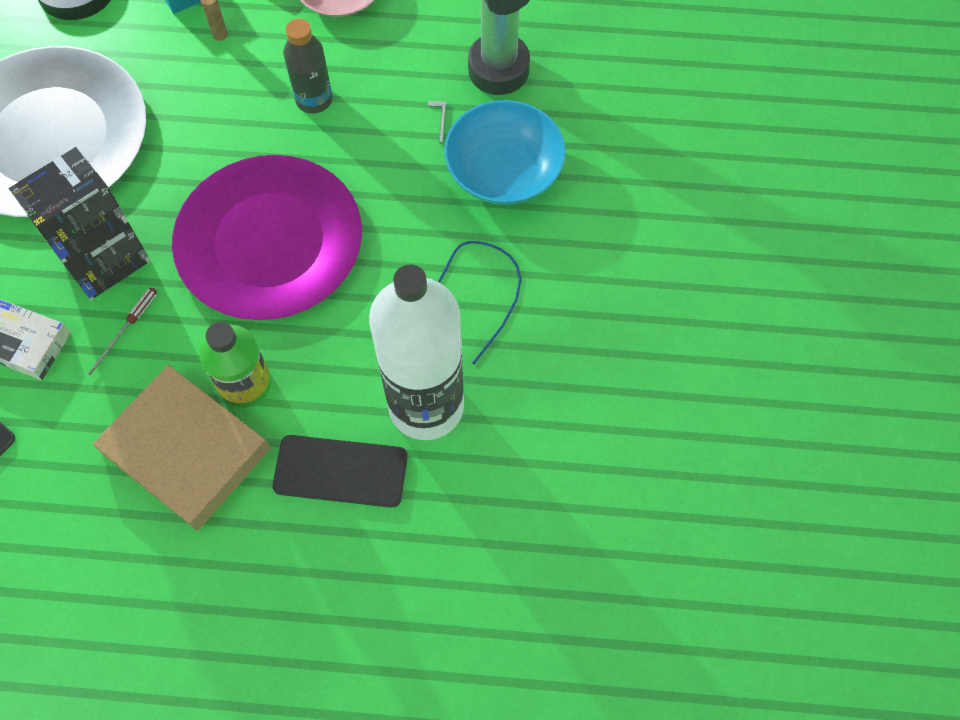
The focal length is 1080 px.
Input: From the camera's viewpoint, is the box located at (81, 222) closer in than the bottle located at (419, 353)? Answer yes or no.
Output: no
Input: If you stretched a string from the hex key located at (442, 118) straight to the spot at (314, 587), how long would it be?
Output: 62.4 cm
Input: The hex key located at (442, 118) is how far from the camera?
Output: 141.1 cm
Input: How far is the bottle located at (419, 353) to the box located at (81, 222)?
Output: 44.3 cm
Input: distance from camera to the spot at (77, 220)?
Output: 118.7 cm
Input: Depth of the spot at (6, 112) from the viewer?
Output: 141.8 cm
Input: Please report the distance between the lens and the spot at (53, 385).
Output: 126.8 cm
